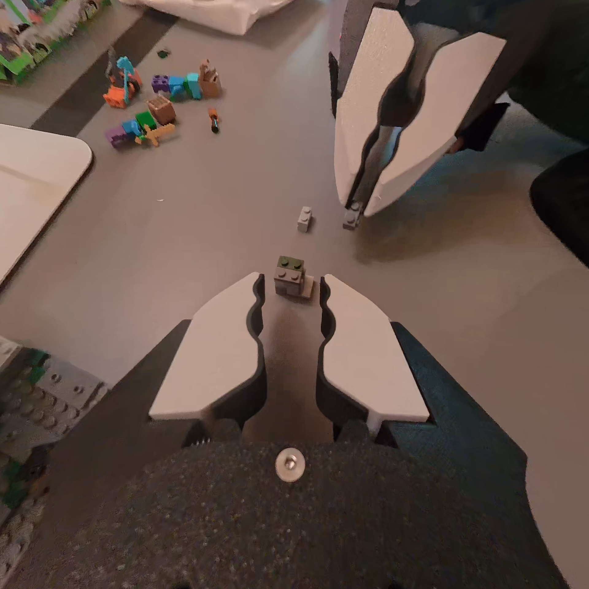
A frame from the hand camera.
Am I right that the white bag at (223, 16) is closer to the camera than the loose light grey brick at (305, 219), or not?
nope
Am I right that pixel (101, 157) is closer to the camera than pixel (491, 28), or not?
nope
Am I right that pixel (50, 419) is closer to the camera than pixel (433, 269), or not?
yep
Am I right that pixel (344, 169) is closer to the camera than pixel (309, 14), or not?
yep
